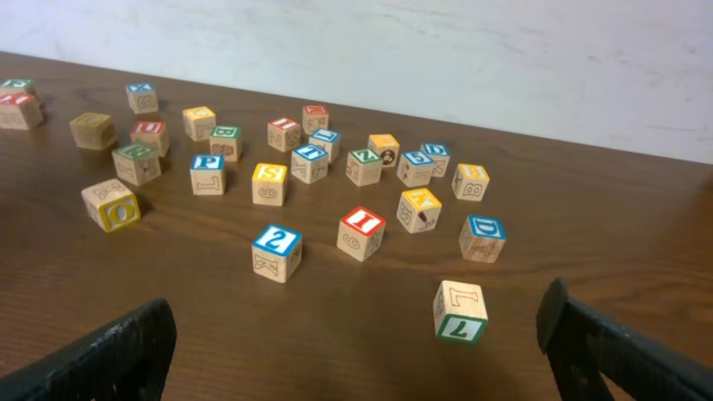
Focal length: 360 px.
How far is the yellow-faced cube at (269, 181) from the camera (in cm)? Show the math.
Physical span ≈ 4.0 cm
Edge pixels: (267, 204), (271, 164)
Span in pixels = √((271 − 267)² + (204 − 164)²) = 40 px
Depth = focal length × physical span / span in pixels = 360 × 4.0 / 40 = 36.0 cm
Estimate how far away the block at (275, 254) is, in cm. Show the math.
Physical span ≈ 4.1 cm
Edge pixels: (268, 277), (284, 227)
Span in pixels = √((284 − 268)² + (277 − 227)²) = 52 px
Depth = focal length × physical span / span in pixels = 360 × 4.1 / 52 = 28.4 cm
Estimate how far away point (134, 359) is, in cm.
7.7
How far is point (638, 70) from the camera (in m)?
0.529
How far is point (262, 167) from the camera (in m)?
0.361
